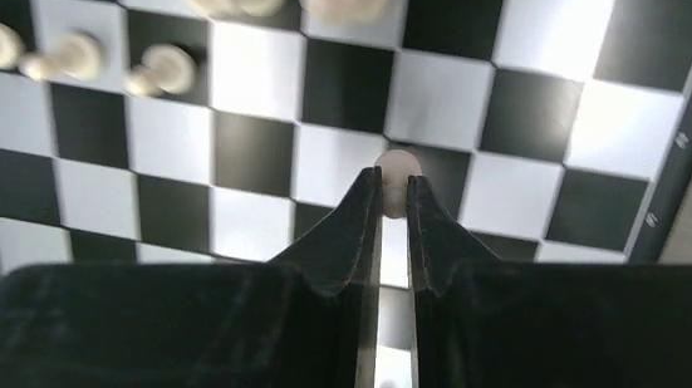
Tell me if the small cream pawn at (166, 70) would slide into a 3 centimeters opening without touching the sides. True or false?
True
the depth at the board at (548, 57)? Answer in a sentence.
It's about 15.8 centimeters away.
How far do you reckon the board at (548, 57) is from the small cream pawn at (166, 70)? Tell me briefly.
12.6 centimeters
